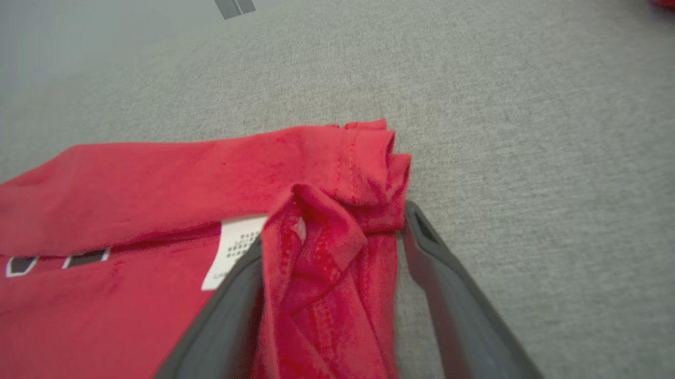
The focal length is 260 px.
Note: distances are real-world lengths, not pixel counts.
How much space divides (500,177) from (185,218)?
13.6 cm

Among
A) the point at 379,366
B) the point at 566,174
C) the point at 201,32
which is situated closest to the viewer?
the point at 379,366

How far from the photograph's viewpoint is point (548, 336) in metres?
0.08

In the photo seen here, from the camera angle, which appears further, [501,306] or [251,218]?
[251,218]

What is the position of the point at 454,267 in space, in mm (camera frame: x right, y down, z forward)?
(34, 23, 75)

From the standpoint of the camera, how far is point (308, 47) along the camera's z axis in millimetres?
193

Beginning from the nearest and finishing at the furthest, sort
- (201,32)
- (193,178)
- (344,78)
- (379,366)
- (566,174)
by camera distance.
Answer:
1. (379,366)
2. (566,174)
3. (193,178)
4. (344,78)
5. (201,32)

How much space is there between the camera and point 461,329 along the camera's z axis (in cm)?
6.1

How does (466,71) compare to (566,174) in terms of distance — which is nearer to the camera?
(566,174)

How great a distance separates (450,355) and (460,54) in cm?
15.7

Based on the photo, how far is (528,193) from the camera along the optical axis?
0.327ft

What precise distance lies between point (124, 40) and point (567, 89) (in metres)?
0.86

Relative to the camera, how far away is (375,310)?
0.287 ft

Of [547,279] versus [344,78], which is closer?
[547,279]

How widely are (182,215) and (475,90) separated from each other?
0.510 feet

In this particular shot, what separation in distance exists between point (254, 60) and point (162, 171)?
0.12m

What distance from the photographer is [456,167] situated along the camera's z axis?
0.366 feet

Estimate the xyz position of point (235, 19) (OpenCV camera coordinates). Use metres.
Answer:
(-0.105, -0.178, 0.270)

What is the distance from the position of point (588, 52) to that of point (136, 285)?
254 millimetres

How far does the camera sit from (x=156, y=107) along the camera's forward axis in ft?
0.63

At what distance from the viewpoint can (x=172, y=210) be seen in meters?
0.12

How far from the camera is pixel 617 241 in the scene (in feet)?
0.28

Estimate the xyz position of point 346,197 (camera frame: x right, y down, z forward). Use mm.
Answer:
(4, 3, 93)
